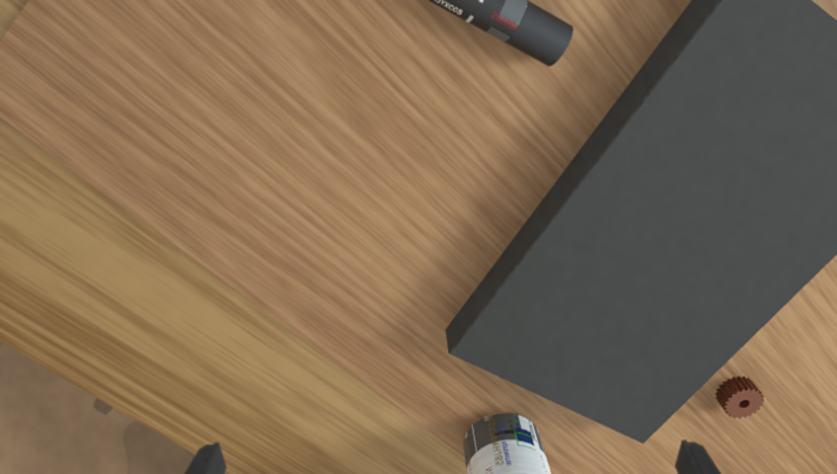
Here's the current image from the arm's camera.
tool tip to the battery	21 cm.
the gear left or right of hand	Right.
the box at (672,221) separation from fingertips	25 cm.
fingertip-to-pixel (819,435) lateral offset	28 cm to the right.
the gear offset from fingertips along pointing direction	21 cm.
